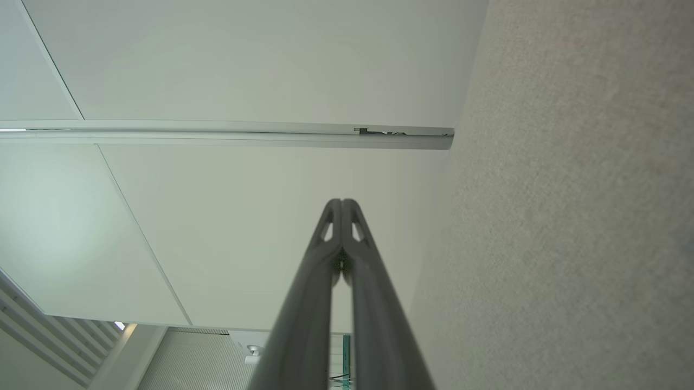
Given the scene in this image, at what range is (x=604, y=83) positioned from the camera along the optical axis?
144 millimetres

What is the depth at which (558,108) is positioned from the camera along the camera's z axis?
17.8 centimetres

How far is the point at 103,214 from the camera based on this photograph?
2.823 feet

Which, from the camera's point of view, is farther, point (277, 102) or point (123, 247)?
point (123, 247)

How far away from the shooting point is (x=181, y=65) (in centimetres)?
61.6

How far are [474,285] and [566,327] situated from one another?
0.409 feet

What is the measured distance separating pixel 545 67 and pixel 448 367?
0.380 metres

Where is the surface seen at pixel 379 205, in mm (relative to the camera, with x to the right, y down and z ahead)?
(105, 37, 856)

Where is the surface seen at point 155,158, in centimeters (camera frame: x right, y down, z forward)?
(-55.1, -10.2, 75.1)

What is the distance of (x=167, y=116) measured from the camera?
69.0 centimetres

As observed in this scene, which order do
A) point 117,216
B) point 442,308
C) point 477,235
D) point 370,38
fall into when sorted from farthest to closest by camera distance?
point 117,216 > point 370,38 > point 442,308 > point 477,235

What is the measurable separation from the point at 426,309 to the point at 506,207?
326mm

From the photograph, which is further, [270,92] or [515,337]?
[270,92]

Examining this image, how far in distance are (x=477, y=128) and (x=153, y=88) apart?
743 millimetres

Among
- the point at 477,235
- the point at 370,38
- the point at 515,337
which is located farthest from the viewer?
the point at 370,38

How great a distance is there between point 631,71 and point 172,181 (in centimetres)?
95.2

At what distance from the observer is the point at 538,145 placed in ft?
0.647

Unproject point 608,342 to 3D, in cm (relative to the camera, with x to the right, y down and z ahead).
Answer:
(14.5, 8.3, 14.0)

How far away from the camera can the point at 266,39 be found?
58.4cm

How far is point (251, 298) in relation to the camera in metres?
1.154

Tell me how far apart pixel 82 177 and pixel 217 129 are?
483 millimetres

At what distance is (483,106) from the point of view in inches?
11.60
